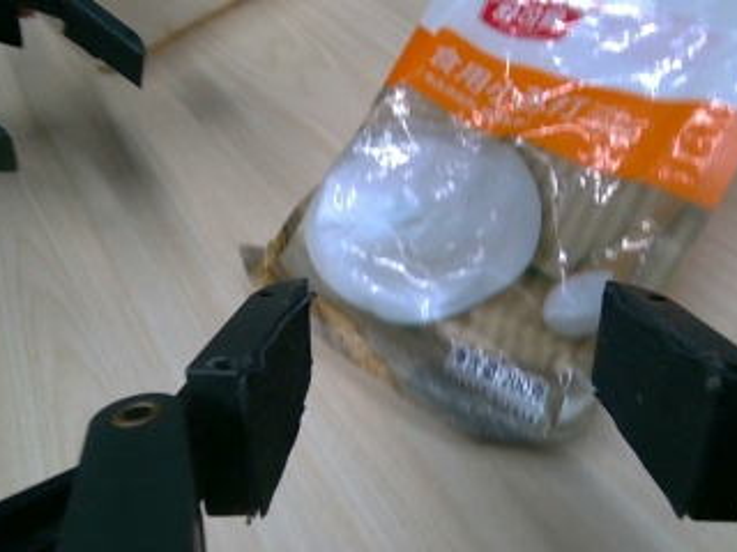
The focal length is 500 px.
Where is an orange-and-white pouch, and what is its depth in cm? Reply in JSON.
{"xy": [528, 178], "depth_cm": 18.0}
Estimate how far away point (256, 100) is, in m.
0.287
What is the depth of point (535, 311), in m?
0.165
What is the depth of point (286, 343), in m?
0.081
